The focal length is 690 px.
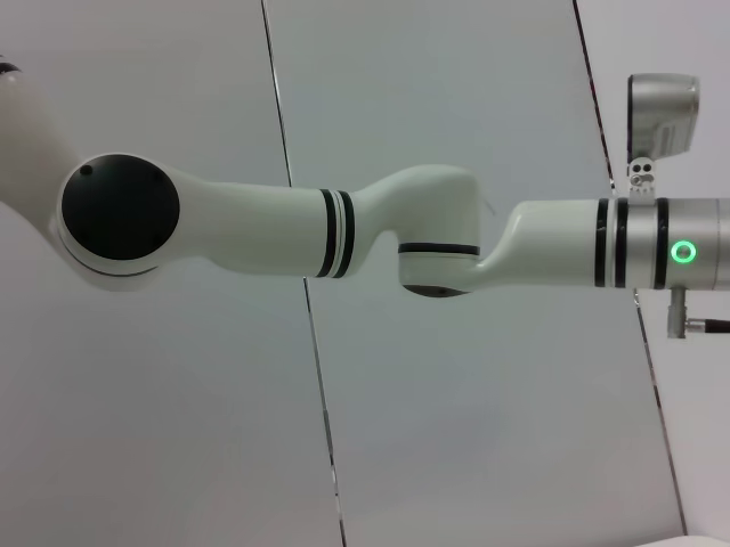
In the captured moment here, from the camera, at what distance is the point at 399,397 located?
81.1 cm

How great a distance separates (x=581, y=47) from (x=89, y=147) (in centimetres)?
63.4

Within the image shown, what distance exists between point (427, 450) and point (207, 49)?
534 millimetres

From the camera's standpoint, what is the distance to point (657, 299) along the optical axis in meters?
0.866

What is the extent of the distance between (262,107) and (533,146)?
34.9 cm

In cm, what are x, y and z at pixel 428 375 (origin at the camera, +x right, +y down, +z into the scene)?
(6.6, 12.0, 82.3)

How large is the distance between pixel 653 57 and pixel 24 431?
0.800m

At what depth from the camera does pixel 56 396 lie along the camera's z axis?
719mm

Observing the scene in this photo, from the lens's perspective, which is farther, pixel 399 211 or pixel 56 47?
pixel 56 47

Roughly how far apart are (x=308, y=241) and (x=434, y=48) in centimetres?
52.6

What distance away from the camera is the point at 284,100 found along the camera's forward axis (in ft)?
2.711

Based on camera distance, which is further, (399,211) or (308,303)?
(308,303)

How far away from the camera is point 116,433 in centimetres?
73.0

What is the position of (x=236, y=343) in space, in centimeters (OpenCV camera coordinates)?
(-15.2, 7.7, 77.3)

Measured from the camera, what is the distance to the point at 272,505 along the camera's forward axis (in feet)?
2.489

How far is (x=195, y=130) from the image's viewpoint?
0.793 meters

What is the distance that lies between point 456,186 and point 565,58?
0.551 metres

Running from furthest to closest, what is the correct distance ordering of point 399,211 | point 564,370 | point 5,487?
point 564,370 → point 5,487 → point 399,211

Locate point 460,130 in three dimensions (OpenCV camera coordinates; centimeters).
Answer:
(11.1, -18.4, 87.9)

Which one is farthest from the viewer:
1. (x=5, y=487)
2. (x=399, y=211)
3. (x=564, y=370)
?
(x=564, y=370)

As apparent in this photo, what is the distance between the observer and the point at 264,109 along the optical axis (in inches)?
32.19

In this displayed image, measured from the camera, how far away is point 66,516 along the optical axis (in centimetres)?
70.8

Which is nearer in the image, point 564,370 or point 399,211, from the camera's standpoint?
point 399,211
